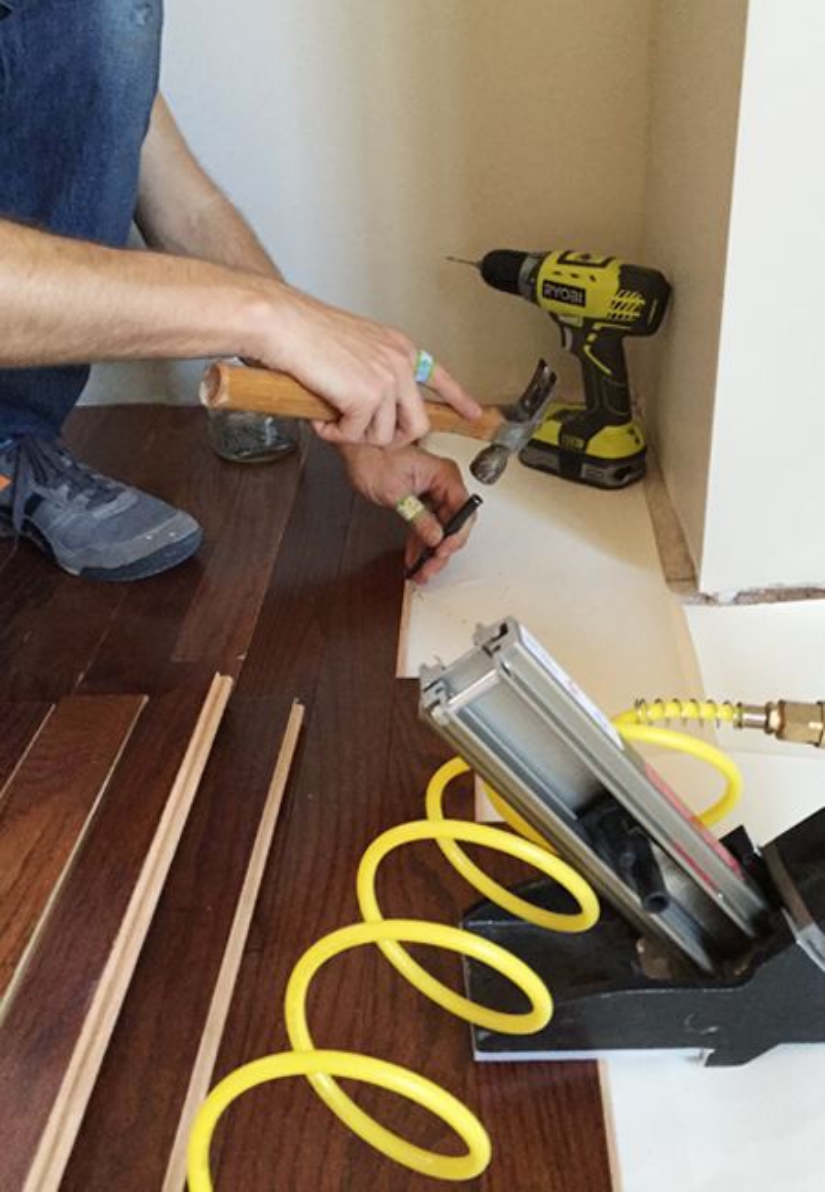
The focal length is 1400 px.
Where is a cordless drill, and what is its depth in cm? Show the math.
Position in the image: (598, 351)
Endpoints: (574, 253), (604, 486)
Size in pixels = √((604 − 574)² + (486 − 253)²) = 235 px
Real size ≈ 23.7 cm
Distance = focal length × real size ÷ size in pixels = 1400 × 23.7 ÷ 235 = 141.2 cm
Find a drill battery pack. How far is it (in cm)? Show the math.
Position in the image: (587, 450)
Endpoints: (532, 439), (644, 461)
Size in pixels = √((644 − 532)² + (461 − 439)²) = 114 px
Real size ≈ 11.7 cm
Distance = focal length × real size ÷ size in pixels = 1400 × 11.7 ÷ 114 = 143.7 cm
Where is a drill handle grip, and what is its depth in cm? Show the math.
Position in the image: (602, 371)
Endpoints: (585, 323), (620, 424)
Size in pixels = √((620 − 585)² + (424 − 323)²) = 107 px
Real size ≈ 10.8 cm
Distance = focal length × real size ÷ size in pixels = 1400 × 10.8 ÷ 107 = 141.3 cm
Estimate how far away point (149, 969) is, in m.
0.973
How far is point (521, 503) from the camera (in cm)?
142.4
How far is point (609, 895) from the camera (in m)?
0.889
